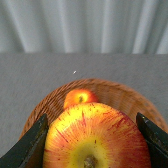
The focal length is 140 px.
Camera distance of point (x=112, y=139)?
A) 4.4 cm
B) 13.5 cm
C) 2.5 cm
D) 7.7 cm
D) 7.7 cm

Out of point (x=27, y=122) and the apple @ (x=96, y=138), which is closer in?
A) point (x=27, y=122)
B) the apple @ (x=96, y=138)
B) the apple @ (x=96, y=138)

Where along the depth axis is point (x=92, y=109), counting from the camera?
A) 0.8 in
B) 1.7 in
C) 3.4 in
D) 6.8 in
C) 3.4 in

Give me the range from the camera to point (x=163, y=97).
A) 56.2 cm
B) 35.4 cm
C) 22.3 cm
B) 35.4 cm

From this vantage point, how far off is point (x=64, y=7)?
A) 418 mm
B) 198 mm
A) 418 mm

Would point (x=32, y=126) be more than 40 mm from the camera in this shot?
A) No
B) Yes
B) Yes

